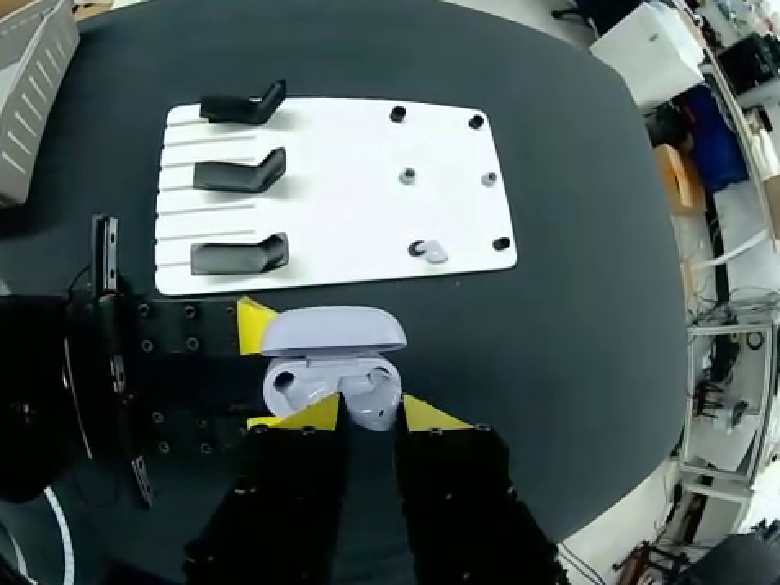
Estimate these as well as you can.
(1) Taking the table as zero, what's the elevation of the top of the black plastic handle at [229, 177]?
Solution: 4.6 centimetres
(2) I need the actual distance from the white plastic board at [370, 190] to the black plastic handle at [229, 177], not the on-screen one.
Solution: 10.9 centimetres
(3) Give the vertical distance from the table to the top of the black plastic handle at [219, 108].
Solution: 4.5 centimetres
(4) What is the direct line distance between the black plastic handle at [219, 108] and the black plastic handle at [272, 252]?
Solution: 12.3 centimetres
